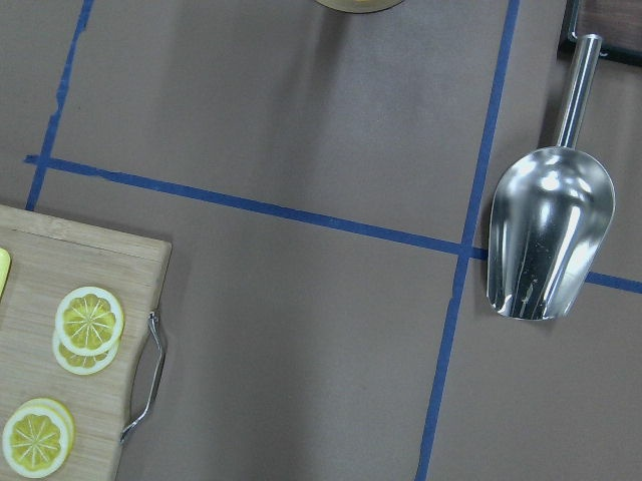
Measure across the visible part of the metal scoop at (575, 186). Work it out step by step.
Real size ≈ 8.3 cm
Edges: (518, 161), (614, 204)
Apparent size = √((614 − 518)² + (204 − 161)²) = 105 px
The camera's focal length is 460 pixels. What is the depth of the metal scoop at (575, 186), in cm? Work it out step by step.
Depth = focal length × real size / apparent size = 460 × 8.3 / 105 = 36.4 cm
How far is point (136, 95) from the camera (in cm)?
43.7
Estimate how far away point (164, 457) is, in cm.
40.8
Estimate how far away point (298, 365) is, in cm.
41.2
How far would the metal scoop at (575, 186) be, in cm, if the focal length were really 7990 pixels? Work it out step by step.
Depth = focal length × real size / apparent size = 7990 × 8.3 / 105 = 631.6 cm
